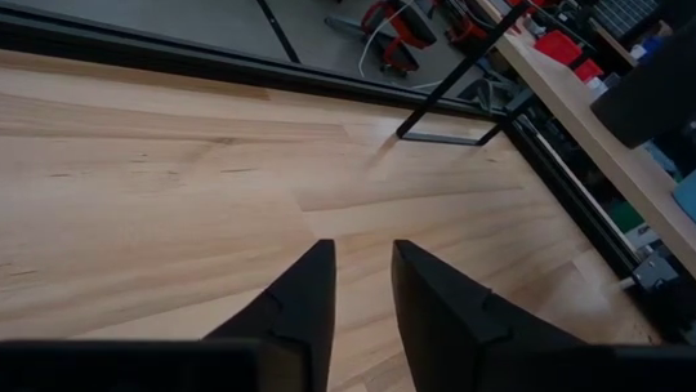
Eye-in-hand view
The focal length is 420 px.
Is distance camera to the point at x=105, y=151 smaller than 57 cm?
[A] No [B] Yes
[B] Yes

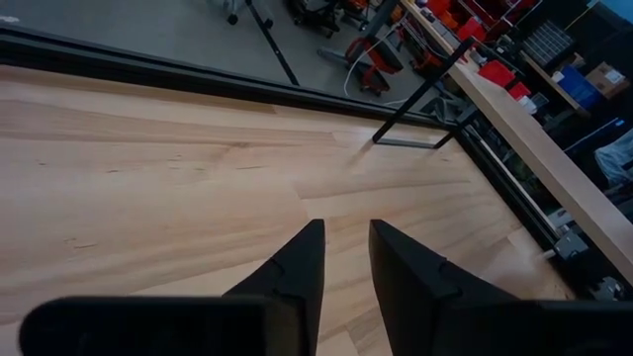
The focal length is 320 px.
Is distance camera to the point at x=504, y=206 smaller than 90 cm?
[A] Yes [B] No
[A] Yes

